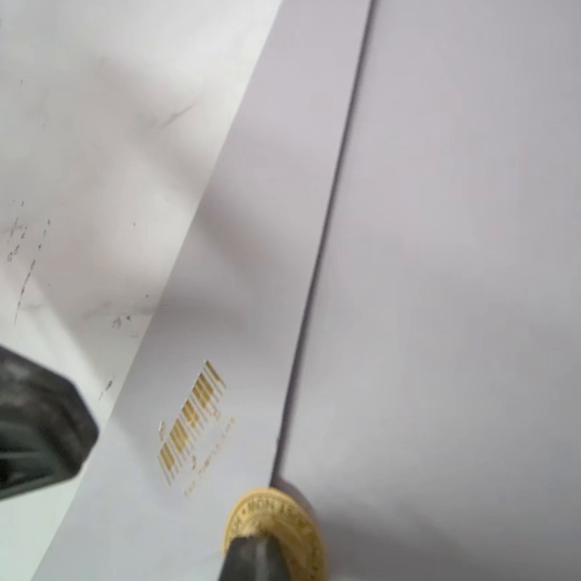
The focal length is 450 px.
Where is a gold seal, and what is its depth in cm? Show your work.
Location: (296, 523)
Edge pixels: (234, 504), (326, 568)
Apparent size = sqrt((326 - 234)^2 + (568 - 504)^2) = 112 px
Physical size: about 2.4 cm
Depth = focal length * physical size / apparent size = 450 * 2.4 / 112 = 9.6 cm
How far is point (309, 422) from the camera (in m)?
0.10
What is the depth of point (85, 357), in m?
0.15
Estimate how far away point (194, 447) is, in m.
0.12
